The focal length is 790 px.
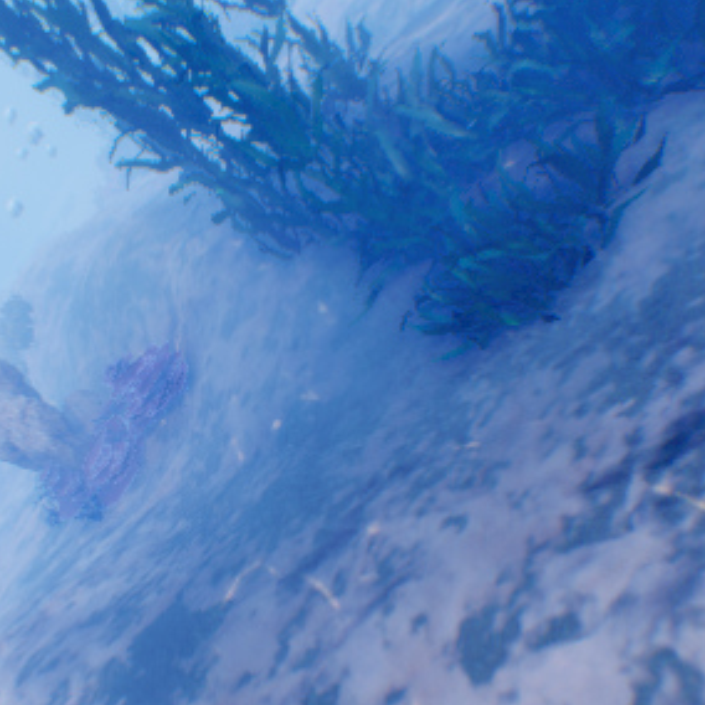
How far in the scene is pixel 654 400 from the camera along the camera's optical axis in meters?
4.92

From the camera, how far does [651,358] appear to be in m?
5.32

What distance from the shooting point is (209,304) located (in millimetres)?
11866

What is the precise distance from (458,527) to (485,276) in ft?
8.56

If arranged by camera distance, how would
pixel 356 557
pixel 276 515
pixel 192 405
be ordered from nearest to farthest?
pixel 356 557 < pixel 276 515 < pixel 192 405

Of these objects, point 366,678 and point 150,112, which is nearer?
point 366,678

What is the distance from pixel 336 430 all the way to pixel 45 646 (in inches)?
149

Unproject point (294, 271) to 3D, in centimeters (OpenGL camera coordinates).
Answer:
(-83, 101, -1051)

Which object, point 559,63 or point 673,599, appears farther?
point 559,63

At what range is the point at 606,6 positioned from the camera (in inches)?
349

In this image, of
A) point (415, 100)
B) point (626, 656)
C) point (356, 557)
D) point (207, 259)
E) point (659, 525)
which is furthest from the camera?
point (207, 259)

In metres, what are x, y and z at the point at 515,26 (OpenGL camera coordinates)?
(1.38, 2.97, -8.17)

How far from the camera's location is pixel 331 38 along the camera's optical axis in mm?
17222

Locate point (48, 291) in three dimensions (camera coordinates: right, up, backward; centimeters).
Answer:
(-785, 156, -1951)

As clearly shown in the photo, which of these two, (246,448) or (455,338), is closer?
(455,338)

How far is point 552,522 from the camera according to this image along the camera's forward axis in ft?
15.2

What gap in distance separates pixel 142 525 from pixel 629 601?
753 cm

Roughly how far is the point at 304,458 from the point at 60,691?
10.8 feet

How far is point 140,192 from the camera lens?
21.1 meters

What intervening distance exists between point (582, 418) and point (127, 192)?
19.0 metres

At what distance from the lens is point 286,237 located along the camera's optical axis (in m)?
10.6

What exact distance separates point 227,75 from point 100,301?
772 centimetres

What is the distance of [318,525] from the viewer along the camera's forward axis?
256 inches
